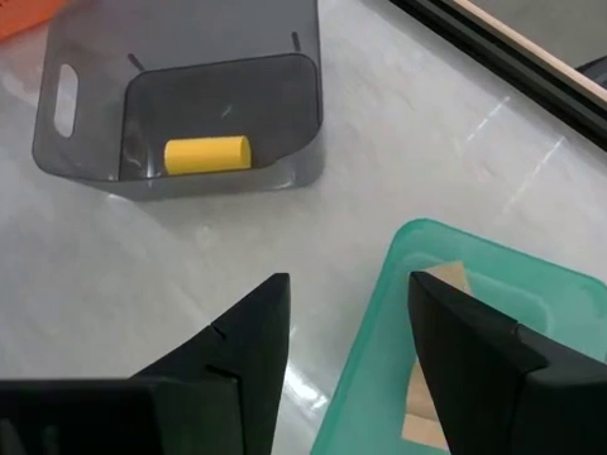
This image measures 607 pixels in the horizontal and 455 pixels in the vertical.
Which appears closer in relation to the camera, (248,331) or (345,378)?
(248,331)

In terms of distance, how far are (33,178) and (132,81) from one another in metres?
0.123

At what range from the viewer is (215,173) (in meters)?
0.291

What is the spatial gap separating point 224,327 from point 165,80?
348mm

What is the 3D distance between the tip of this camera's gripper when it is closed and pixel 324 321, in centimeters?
19.8

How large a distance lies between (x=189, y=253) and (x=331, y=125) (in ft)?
0.508

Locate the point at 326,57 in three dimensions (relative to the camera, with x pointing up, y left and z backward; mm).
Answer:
(147, -21, -351)

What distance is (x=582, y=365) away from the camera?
0.193 feet

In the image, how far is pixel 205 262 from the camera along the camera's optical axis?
0.326m

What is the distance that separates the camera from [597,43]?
3.856 feet

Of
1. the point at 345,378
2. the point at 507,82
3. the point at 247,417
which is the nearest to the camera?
the point at 247,417

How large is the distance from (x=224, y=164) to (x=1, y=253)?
21.7 cm

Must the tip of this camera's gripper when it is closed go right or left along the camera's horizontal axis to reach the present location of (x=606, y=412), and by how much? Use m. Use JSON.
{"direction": "right", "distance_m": 0.018}

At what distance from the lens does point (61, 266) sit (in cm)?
34.6

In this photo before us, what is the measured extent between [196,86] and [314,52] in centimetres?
10.7

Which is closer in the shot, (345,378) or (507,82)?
(345,378)

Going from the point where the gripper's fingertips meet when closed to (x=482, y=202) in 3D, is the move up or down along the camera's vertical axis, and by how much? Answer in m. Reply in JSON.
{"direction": "up", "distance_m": 0.036}

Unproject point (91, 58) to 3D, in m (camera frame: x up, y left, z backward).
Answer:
(0.134, 0.168, -0.330)

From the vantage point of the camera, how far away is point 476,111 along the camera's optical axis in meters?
0.317

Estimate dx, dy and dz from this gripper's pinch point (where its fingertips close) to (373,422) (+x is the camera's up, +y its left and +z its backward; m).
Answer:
(-0.115, -0.033, -0.169)

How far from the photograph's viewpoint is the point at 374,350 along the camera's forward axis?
0.289 meters

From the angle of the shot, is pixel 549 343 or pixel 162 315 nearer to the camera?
pixel 549 343

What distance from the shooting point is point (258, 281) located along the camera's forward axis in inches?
12.40

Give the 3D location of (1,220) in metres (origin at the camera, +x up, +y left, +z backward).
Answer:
(0.006, 0.264, -0.366)

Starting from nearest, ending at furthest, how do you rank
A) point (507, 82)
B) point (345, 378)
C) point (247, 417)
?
point (247, 417) → point (345, 378) → point (507, 82)

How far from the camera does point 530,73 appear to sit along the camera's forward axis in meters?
0.305

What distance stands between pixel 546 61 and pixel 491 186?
0.352 ft
